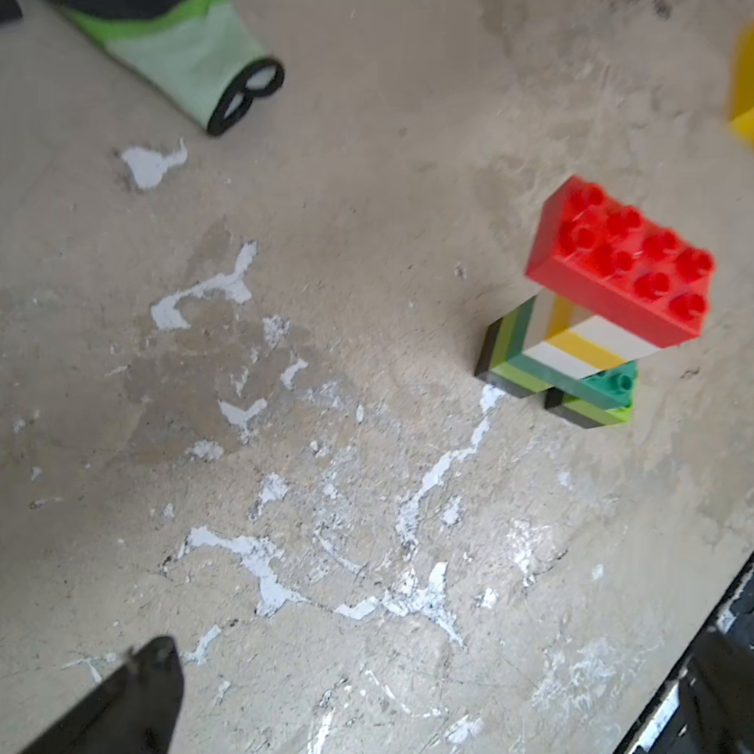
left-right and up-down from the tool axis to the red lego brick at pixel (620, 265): 5.9cm to the right; 3.7cm up.
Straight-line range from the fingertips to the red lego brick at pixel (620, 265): 13.0cm.
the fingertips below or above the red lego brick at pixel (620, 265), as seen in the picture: Below.
